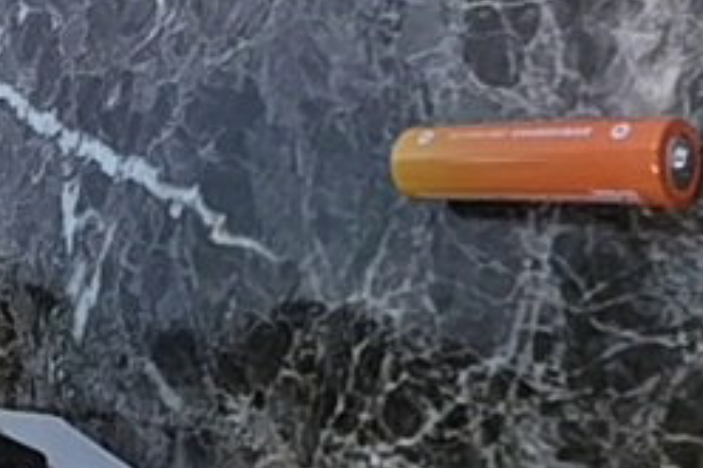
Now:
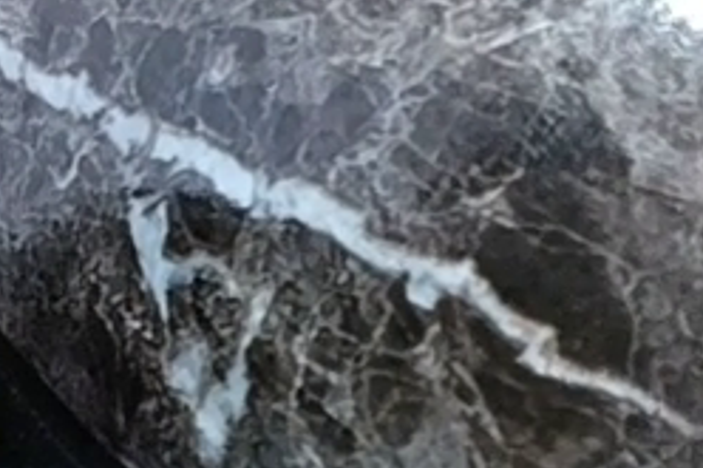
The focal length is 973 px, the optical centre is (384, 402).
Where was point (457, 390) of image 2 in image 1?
[183, 262]
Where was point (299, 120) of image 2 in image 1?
[140, 121]
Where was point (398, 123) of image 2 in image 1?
[179, 114]
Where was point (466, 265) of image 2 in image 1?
[194, 188]
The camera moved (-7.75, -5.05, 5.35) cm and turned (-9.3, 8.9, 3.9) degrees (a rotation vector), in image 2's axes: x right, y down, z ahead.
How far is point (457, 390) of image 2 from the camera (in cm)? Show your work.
Match in image 1: (183, 262)
Lens distortion: small
Corrected for the turn = (183, 262) rotated by (9.3, -8.9, -3.9) degrees = (-8, 105)
Disparity in x = -8 - 457 = -465 px
Pixels from centre = -8 - 384 = -392 px
Depth = (focal length * move right - pixels from centre * move ahead) / disparity = (973 * (-7.75) - (-392) * 5.35) / (-465) = (-7540.75 - (-2097.2)) / (-465) = -5443.55 / (-465) = 11.7 cm
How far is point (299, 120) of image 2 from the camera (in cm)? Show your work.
Match in image 1: (140, 121)
Lens distortion: too large to triangulate
Depth by eye ~ 12.7 cm
